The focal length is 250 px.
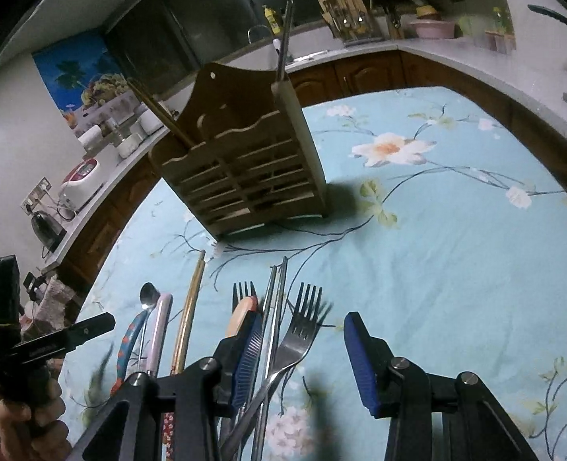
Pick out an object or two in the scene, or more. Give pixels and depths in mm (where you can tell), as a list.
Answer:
- wooden utensil holder (247, 168): 222 mm
- steel fork (299, 339): 165 mm
- kettle (46, 228)

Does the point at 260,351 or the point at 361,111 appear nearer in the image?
the point at 260,351

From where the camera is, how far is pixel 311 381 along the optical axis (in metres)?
0.14

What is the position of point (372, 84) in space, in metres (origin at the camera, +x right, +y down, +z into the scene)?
(0.453, -0.793, 1.075)

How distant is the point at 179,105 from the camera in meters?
1.83

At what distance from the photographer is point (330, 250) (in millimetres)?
212

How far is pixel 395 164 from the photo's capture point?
259 mm

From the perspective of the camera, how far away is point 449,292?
13.9cm

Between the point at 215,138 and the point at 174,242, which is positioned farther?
the point at 174,242

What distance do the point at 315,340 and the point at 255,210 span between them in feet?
0.48

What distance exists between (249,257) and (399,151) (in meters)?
0.22

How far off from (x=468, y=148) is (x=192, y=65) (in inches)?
88.06

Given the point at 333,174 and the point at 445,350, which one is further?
the point at 333,174

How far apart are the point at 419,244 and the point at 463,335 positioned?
0.08 m

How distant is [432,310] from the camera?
0.449ft

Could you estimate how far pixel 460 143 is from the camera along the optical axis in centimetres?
24.1

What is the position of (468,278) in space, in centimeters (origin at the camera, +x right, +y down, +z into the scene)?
(13.3, 3.2, 13.8)

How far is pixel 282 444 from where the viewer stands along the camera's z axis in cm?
11.2
